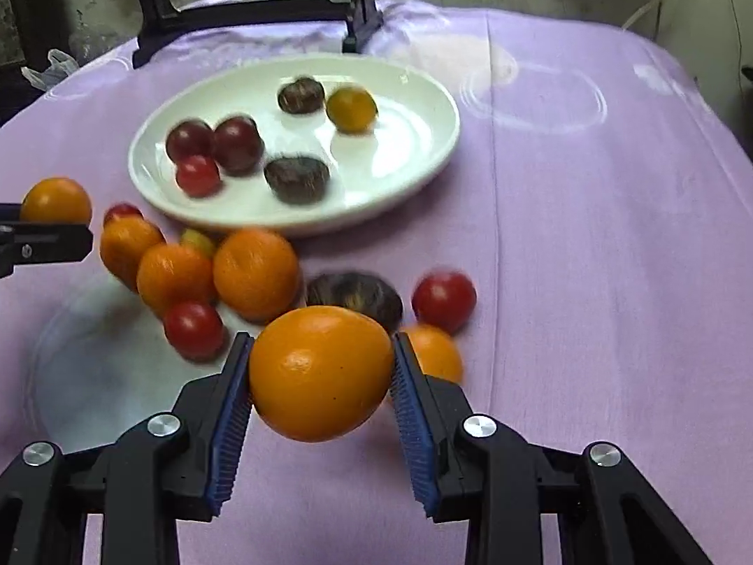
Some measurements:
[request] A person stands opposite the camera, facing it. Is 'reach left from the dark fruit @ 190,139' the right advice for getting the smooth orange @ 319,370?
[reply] Yes.
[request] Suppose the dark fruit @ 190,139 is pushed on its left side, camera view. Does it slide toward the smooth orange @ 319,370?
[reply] Yes.
